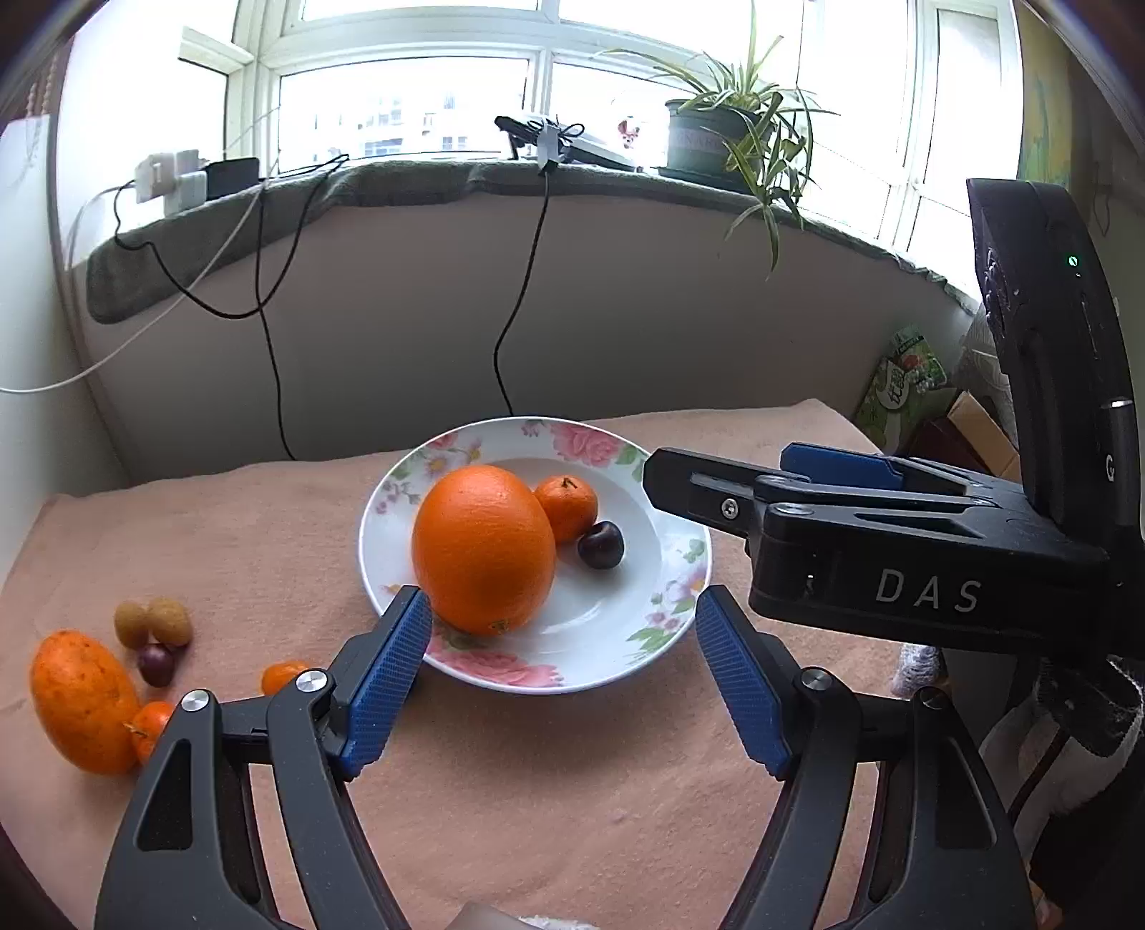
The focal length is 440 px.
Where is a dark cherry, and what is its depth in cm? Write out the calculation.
Location: (600, 546)
Endpoints: (586, 564), (620, 530)
Size in the image = √((620 - 586)² + (564 - 530)²) = 48 px
Real size ≈ 2.5 cm
Depth = focal length × real size / size in the image = 440 × 2.5 / 48 = 22.9 cm
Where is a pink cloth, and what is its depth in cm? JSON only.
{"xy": [537, 787], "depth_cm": 14.5}
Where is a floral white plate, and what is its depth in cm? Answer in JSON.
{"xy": [630, 494], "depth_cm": 25.7}
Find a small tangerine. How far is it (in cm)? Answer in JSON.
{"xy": [567, 506], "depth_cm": 22.5}
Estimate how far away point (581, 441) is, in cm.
27.7
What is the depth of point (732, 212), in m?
0.40
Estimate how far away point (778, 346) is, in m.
0.55
